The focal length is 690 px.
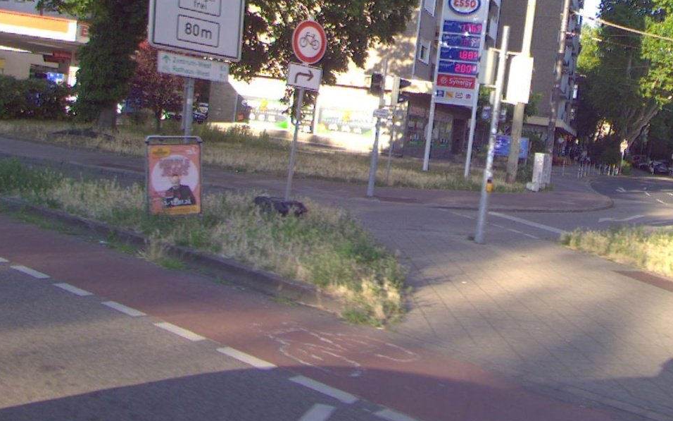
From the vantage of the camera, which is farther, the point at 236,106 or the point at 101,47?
the point at 236,106

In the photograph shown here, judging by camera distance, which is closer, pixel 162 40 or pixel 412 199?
pixel 162 40

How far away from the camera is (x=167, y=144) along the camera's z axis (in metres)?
22.9

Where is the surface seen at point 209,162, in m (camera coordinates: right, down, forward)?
(-3.37, -1.28, 19.81)

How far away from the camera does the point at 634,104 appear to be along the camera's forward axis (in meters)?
70.0

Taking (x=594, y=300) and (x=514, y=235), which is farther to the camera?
(x=514, y=235)

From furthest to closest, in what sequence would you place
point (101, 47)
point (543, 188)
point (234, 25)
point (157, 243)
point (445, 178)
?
1. point (543, 188)
2. point (445, 178)
3. point (101, 47)
4. point (234, 25)
5. point (157, 243)

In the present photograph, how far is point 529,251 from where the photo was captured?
1124 centimetres

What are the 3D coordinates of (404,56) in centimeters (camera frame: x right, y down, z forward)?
(385, -831, 3849)

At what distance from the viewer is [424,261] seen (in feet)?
30.2

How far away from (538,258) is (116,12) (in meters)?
15.8

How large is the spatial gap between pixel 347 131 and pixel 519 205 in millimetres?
21033

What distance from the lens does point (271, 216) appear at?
29.9ft

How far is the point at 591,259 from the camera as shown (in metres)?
11.0

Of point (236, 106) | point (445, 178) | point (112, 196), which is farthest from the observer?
point (236, 106)

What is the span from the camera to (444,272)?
8.65 meters

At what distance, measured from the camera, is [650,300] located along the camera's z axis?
8.13 meters

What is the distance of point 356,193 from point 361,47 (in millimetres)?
4151

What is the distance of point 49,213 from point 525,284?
19.8ft

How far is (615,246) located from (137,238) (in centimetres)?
747

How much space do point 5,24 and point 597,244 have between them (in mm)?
31072

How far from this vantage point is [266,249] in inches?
312

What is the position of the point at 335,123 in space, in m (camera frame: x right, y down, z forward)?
(0.02, -4.85, 40.48)
